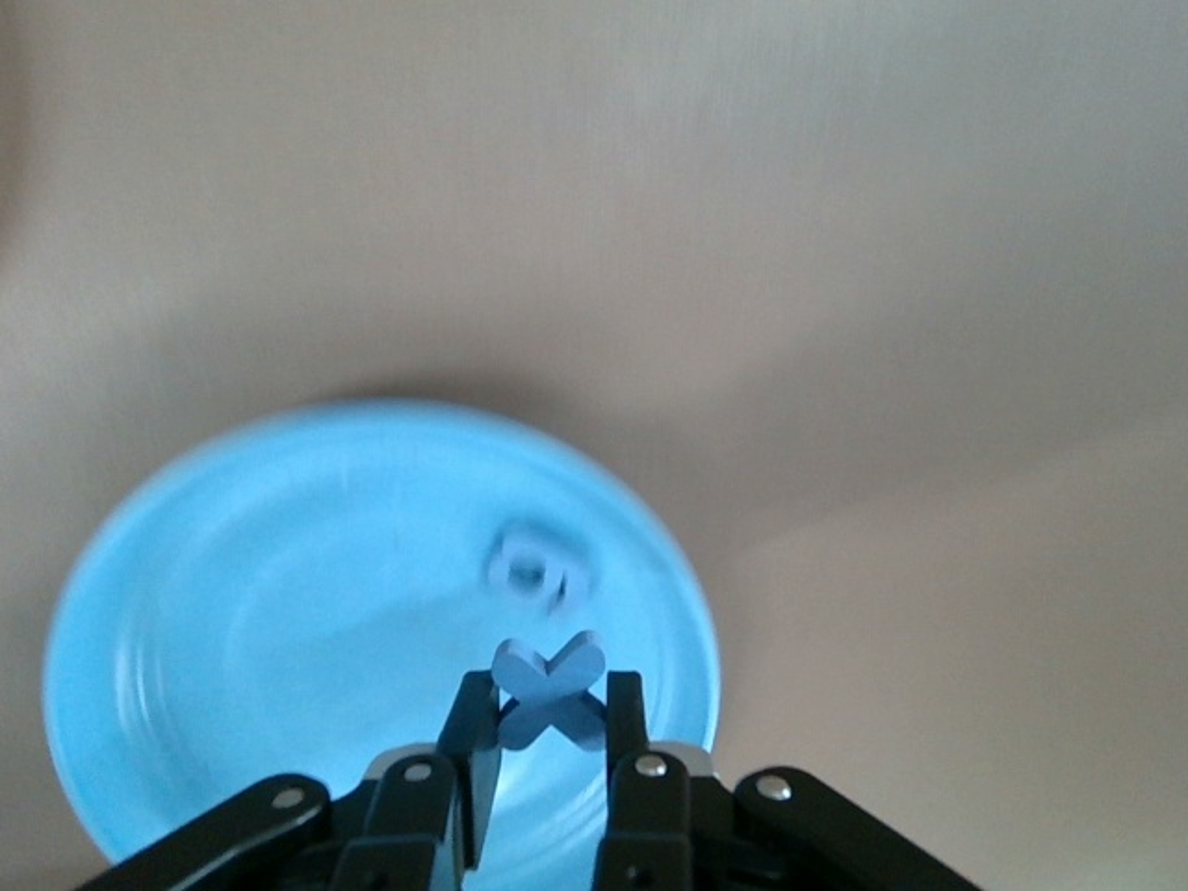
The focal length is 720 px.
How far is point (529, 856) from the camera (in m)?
0.254
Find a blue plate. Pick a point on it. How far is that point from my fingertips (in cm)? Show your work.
Where the fingertips would meet: pixel (551, 710), depth ≈ 16.4 cm
Blue plate: pixel (286, 602), depth ≈ 21.9 cm
Forward = object depth - fingertip depth = 21.9 - 16.4 = 5.5 cm
Right of the fingertips ≈ -8.5 cm
Down from the fingertips ≈ -1.3 cm
Straight-line distance = sqrt(forward^2 + right^2 + down^2) = sqrt(5.5^2 + (-8.5)^2 + (-1.3)^2) = 10.2 cm
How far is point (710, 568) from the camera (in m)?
0.244
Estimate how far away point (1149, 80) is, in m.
0.212
